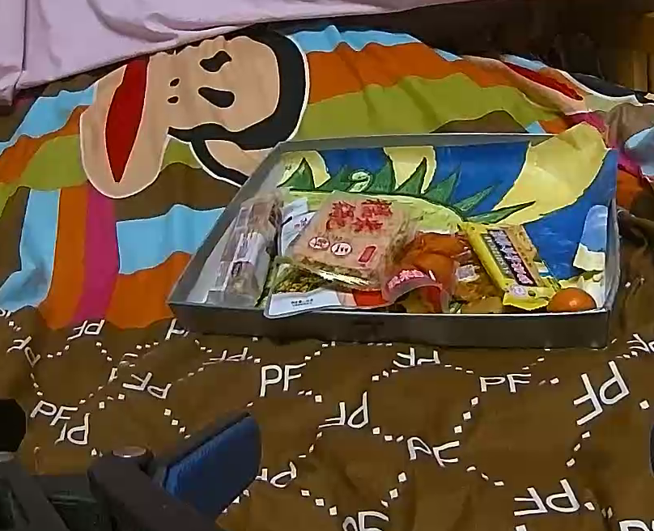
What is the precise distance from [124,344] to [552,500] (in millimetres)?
380

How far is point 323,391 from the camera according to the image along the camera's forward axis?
398 millimetres

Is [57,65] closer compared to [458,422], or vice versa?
[458,422]

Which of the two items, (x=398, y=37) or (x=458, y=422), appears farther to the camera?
(x=398, y=37)

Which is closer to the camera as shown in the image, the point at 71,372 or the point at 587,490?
the point at 587,490

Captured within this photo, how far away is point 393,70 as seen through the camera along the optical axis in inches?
27.65

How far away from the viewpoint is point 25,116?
0.880 m

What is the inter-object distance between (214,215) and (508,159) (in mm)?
304

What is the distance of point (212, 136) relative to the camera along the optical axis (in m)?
0.691

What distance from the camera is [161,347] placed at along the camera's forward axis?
489mm

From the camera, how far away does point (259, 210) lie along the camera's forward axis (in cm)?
56.5

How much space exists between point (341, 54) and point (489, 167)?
0.877 ft

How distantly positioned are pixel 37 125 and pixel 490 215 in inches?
25.84

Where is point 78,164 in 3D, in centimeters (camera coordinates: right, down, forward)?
(-30.2, -11.8, 67.8)

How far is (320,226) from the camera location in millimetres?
495

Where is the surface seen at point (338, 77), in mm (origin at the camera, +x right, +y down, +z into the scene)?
(9, -228, 716)

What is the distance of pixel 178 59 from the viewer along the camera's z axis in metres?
0.783

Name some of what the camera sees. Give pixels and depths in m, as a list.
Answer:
- small orange fruit (571, 300): 0.382 m
- shallow metal tray (384, 326): 0.426 m
- yellow bar (514, 264): 0.439 m
- orange-red packet (360, 235): 0.483 m
